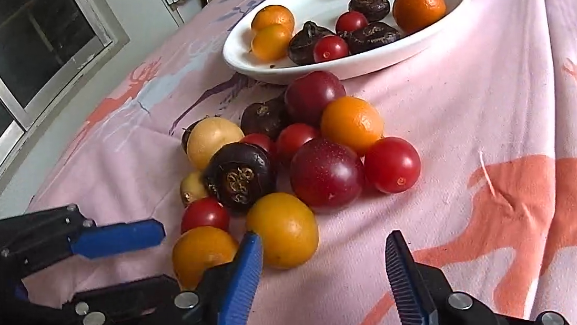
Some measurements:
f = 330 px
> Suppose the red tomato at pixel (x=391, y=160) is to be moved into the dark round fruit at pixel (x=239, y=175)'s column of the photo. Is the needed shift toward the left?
yes
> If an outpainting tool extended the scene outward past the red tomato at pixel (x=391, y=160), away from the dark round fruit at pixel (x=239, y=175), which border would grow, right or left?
right
